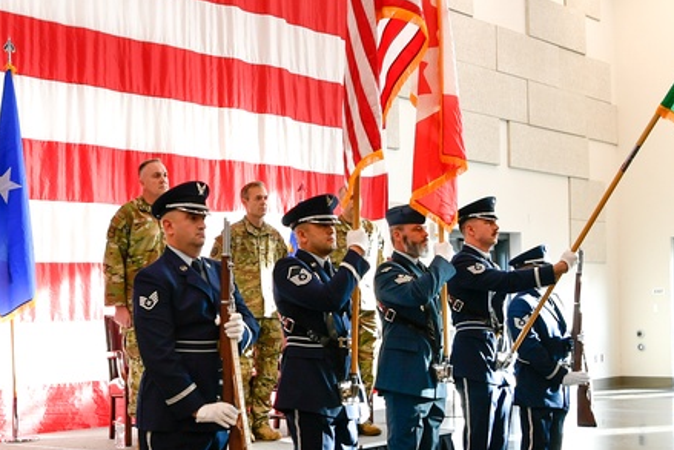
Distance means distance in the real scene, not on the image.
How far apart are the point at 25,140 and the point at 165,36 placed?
1652mm

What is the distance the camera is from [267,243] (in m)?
7.44

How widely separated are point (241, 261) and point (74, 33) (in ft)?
7.15

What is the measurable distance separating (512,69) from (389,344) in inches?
352

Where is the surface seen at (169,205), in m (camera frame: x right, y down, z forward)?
(-0.61, -0.07, 4.25)

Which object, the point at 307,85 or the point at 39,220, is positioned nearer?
the point at 39,220

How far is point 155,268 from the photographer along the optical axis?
13.6ft

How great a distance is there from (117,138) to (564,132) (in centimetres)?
784

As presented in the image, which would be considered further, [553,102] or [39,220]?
[553,102]

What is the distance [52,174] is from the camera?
7.92 meters

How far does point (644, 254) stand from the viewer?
52.3ft

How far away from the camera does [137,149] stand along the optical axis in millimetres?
8595

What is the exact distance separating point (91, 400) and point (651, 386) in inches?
380

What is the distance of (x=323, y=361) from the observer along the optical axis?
15.5 feet

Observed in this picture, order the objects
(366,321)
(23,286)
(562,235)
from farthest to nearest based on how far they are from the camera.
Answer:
(562,235), (366,321), (23,286)

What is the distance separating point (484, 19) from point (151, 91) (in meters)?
5.80

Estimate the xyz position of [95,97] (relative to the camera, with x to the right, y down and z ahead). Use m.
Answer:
(-1.72, -0.91, 8.29)

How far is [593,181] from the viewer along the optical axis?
15583mm

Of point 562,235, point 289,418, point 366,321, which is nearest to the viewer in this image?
point 289,418

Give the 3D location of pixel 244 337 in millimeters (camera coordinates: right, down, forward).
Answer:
(-369, 448, 4647)

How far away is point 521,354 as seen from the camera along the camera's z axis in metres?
6.30

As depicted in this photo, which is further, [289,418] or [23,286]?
[23,286]

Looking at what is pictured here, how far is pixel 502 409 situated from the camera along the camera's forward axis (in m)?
6.17
